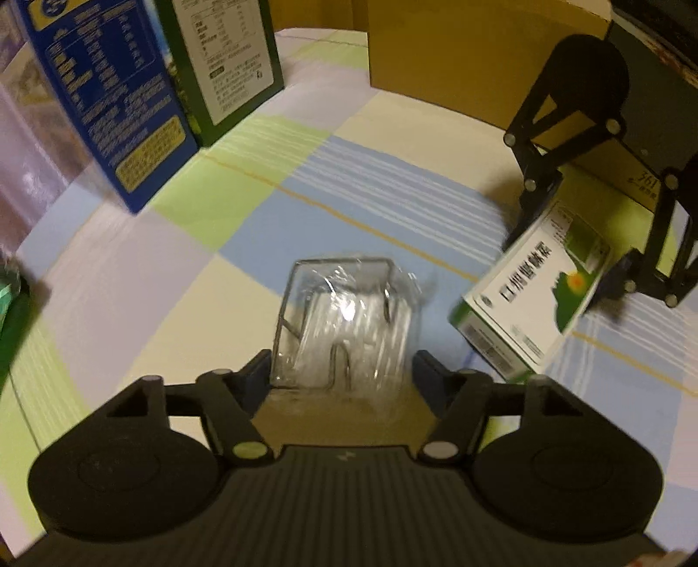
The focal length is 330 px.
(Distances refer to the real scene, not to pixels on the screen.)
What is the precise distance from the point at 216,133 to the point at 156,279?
0.531 ft

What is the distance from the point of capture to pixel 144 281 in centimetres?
21.0

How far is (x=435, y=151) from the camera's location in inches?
10.12

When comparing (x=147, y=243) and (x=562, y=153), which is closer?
(x=562, y=153)

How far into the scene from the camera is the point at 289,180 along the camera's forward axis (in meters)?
0.249

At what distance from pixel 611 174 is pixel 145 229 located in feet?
1.420

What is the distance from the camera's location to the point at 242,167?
0.264 metres

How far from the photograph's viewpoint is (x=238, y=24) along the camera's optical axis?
216 millimetres

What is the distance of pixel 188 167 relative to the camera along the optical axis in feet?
0.893

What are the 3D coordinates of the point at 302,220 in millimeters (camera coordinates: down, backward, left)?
(-40, -227, 34)

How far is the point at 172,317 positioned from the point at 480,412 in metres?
0.196

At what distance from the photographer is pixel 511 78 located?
223 mm

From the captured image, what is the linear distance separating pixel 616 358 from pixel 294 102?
0.379 meters

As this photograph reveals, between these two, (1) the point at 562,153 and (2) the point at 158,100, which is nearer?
(1) the point at 562,153

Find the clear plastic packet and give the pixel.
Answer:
(349,323)

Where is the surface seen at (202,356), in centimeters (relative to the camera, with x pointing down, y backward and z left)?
(5.0, -17.9, 9.1)

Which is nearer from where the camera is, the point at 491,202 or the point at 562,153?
the point at 562,153

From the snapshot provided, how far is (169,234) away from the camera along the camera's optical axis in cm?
23.1
